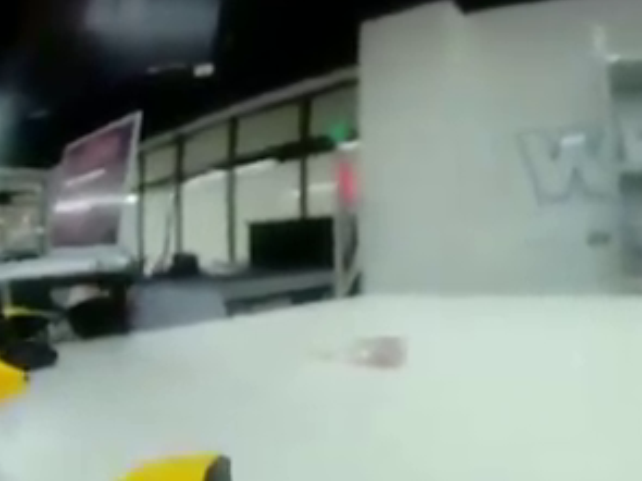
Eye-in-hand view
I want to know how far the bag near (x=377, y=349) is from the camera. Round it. 0.5 meters
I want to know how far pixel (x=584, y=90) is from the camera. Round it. 2.4 meters
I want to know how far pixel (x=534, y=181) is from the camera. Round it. 2.6 meters
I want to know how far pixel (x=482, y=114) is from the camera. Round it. 2.8 meters
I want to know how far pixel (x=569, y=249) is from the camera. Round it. 2.5 meters
